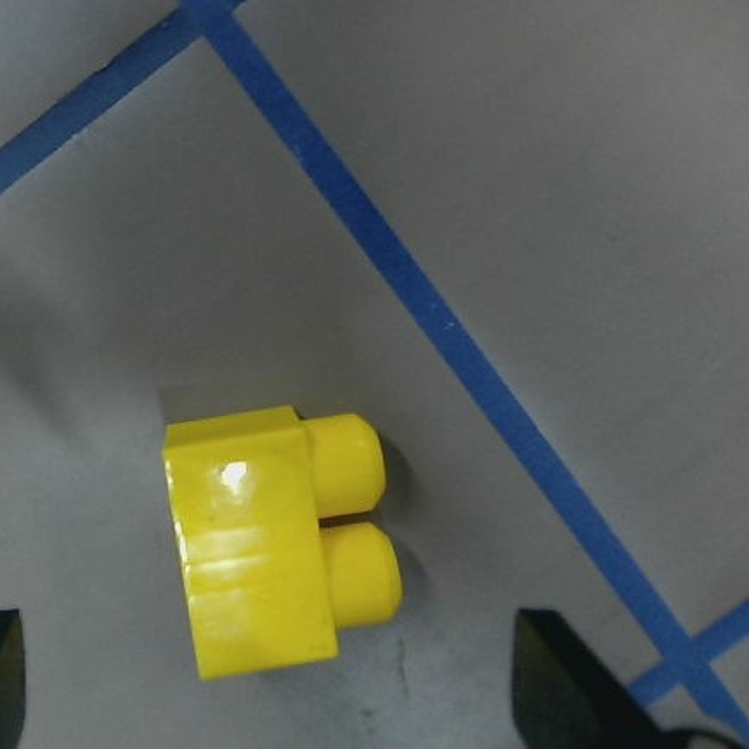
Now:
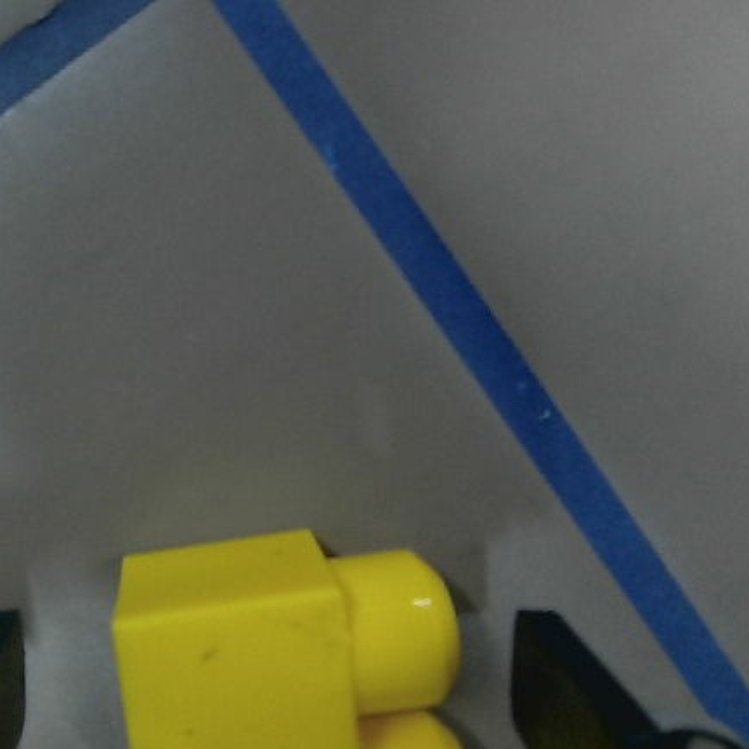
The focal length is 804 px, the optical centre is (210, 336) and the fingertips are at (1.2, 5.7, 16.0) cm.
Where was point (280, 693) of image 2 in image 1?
[267, 495]
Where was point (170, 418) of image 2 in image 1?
[197, 331]
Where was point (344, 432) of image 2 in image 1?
[312, 339]
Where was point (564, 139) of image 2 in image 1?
[458, 137]
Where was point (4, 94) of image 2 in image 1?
[81, 118]
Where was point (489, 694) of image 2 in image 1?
[421, 522]
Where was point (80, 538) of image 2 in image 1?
[141, 411]
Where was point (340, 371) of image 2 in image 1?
[309, 298]
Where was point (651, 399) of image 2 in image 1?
[523, 313]
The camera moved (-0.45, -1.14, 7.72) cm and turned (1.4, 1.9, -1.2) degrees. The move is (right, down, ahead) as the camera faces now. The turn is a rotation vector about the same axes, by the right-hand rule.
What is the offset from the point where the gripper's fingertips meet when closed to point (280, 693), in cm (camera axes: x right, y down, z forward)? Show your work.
Same point in image 1: (267, 495)
Lens distortion: small
Without the rotation = (267, 495) rotated by (-1.4, -1.9, 1.2) degrees = (237, 516)
Shift in y = 516 − 693 = -177 px
Pixels from centre = 516 − 336 = 180 px
Depth = (focal length × move down − pixels from centre × move ahead) / shift = (804 × (-1.14) − 180 × 7.72) / (-177) = (-916.56 − 1389.6) / (-177) = -2306.16 / (-177) = 13.0 cm
Right of the camera = (x − centre x) × depth / focal length = (280 − 210) × 13.0 / 804 = 1.1 cm
Down from the camera = (y − centre y) × depth / focal length = (693 − 336) × 13.0 / 804 = 5.8 cm
From the fingertips = (right, down, depth) − fingertips = (1.1, 5.8, 13.0) − (1.2, 5.7, 16.0) = (-0.1, 0.1, -3.0) cm
Between the fingers? maybe
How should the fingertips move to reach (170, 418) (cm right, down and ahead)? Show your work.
Same point in image 1: (197, 331)
Lens distortion: small
Without the rotation = (197, 331) rotated by (-1.4, -1.9, 1.2) degrees = (170, 350)
Shift in y = 350 − 418 = -68 px
Pixels from centre = 350 − 336 = 14 px
Depth = (focal length × move down − pixels from centre × move ahead) / shift = (804 × (-1.14) − 14 × 7.72) / (-68) = (-916.56 − 108.08) / (-68) = -1024.64 / (-68) = 15.1 cm
Right of the camera = (x − centre x) × depth / focal length = (170 − 210) × 15.1 / 804 = -0.8 cm
Down from the camera = (y − centre y) × depth / focal length = (418 − 336) × 15.1 / 804 = 1.5 cm
From the fingertips = (right, down, depth) − fingertips = (-0.8, 1.5, 15.1) − (1.2, 5.7, 16.0) = (-2.0, -4.2, -0.9) cm
Between the fingers? no
